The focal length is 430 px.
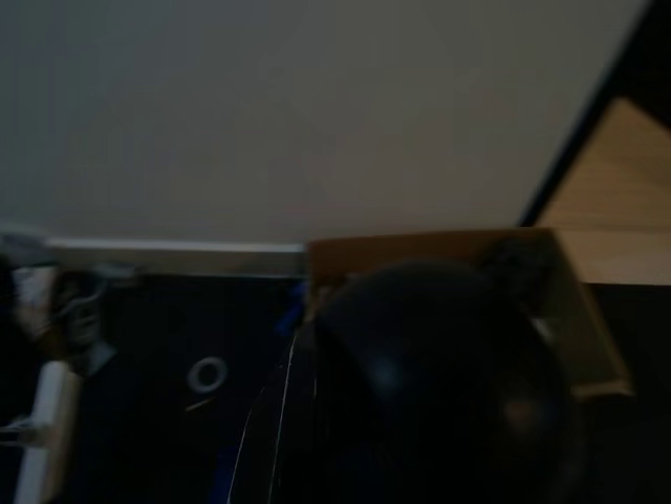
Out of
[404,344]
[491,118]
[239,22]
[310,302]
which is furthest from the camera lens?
[310,302]

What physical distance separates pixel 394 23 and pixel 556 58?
177mm

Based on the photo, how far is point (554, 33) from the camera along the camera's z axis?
1.387 ft

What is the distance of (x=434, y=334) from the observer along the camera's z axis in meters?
0.086

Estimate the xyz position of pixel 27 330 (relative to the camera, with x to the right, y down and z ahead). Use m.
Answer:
(-0.463, 0.123, 0.643)

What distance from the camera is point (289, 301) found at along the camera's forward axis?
0.732 metres

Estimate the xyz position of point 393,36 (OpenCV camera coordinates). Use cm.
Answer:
(6.0, -21.3, 42.7)

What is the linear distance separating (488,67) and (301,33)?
201 millimetres

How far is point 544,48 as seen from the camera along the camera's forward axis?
43.5cm

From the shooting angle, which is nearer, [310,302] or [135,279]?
[310,302]

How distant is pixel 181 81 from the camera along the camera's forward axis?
47.0cm

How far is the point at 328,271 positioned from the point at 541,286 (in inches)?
13.29

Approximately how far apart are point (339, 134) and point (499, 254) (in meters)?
0.326

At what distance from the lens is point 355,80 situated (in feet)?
1.529

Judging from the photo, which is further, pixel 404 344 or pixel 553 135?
pixel 553 135

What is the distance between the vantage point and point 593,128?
51.6 centimetres

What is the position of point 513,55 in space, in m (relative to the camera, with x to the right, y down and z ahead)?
(0.188, -0.202, 0.441)

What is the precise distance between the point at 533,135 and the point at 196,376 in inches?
23.06

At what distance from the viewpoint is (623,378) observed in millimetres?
522

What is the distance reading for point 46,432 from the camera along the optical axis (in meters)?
0.476

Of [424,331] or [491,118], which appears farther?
[491,118]

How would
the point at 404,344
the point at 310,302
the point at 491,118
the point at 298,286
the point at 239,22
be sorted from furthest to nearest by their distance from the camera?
the point at 298,286, the point at 310,302, the point at 491,118, the point at 239,22, the point at 404,344

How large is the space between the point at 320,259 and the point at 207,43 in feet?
1.090
